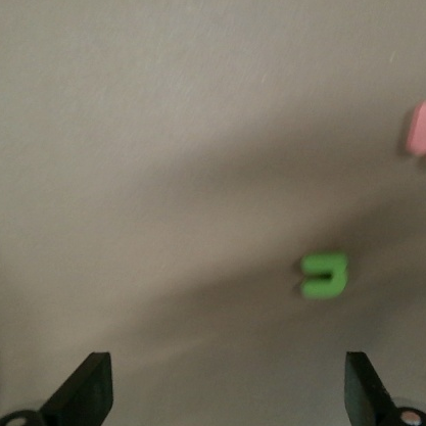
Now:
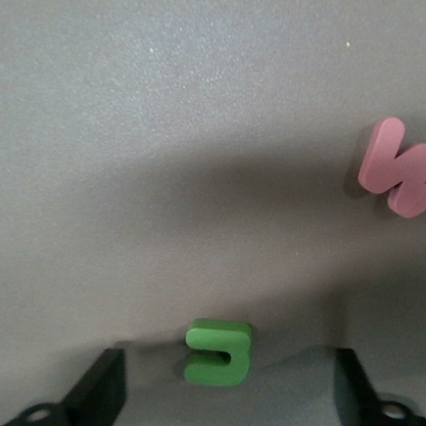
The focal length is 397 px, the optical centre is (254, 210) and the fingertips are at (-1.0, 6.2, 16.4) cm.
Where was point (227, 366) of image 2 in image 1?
[331, 282]
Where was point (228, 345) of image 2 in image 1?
[331, 268]
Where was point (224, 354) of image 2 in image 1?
[328, 275]
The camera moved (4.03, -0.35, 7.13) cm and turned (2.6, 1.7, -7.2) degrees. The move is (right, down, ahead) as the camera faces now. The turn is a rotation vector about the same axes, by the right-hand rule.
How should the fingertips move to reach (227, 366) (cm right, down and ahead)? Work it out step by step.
Same point in image 1: (331, 282)
Lens distortion: small
Corrected for the turn = (331, 282) rotated by (-2.6, -1.7, 7.2) degrees = (309, 309)
Shift in x = 309 - 227 = 82 px
Pixels from centre = 309 - 254 = 55 px
Depth = (focal length · move right - pixels from centre · move ahead) / shift = (397 · 4.03 - 55 · 7.13) / 82 = (1599.91 - 392.15) / 82 = 1207.76 / 82 = 14.7 cm
Right of the camera = (x - centre x) · depth / focal length = (227 - 254) · 14.7 / 397 = -1.0 cm
Down from the camera = (y - centre y) · depth / focal length = (366 - 210) · 14.7 / 397 = 5.8 cm
Offset = (right, down, depth) - fingertips = (-1.0, 5.8, 14.7) - (-1.0, 6.2, 16.4) = (0.0, -0.4, -1.7) cm
Between the fingers? yes
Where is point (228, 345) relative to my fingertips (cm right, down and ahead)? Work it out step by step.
Same point in image 1: (331, 268)
Lens distortion: small
Corrected for the turn = (331, 268) rotated by (-2.6, -1.7, 7.2) degrees = (310, 295)
Shift in x = 310 - 228 = 82 px
Pixels from centre = 310 - 254 = 56 px
Depth = (focal length · move right - pixels from centre · move ahead) / shift = (397 · 4.03 - 56 · 7.13) / 82 = (1599.91 - 399.28) / 82 = 1200.63 / 82 = 14.6 cm
Right of the camera = (x - centre x) · depth / focal length = (228 - 254) · 14.6 / 397 = -1.0 cm
Down from the camera = (y - centre y) · depth / focal length = (345 - 210) · 14.6 / 397 = 5.0 cm
Offset = (right, down, depth) - fingertips = (-1.0, 5.0, 14.6) - (-1.0, 6.2, 16.4) = (0.0, -1.2, -1.8) cm
Between the fingers? maybe
